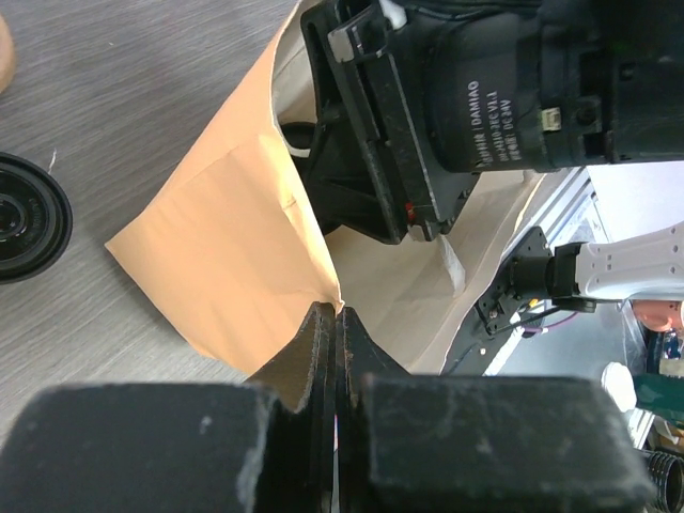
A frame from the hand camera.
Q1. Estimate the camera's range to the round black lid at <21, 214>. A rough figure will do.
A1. about 273 mm

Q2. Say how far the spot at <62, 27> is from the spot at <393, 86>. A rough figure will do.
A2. about 326 mm

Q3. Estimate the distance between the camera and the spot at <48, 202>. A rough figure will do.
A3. about 281 mm

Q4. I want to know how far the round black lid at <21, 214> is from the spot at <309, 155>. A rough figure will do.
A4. about 210 mm

